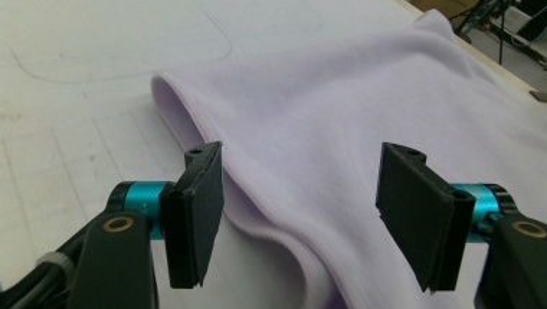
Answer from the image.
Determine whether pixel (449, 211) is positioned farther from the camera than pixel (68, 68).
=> no
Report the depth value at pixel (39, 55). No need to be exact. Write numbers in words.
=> nineteen centimetres
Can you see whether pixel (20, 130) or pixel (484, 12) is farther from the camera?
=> pixel (484, 12)
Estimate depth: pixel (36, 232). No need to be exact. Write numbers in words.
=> twelve centimetres
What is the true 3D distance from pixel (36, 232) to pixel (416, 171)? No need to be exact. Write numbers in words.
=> fourteen centimetres
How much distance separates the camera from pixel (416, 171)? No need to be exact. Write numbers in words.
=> eight centimetres
